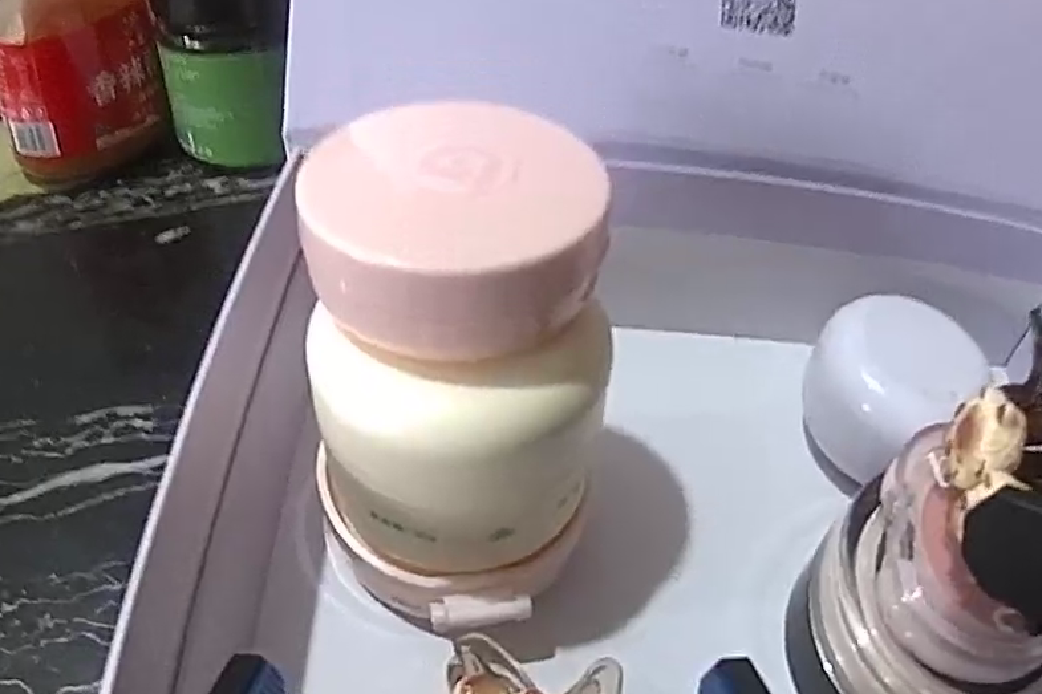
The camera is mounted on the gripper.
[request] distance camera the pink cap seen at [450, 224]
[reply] 11 centimetres.
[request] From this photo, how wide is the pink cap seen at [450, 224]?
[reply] 5 centimetres.
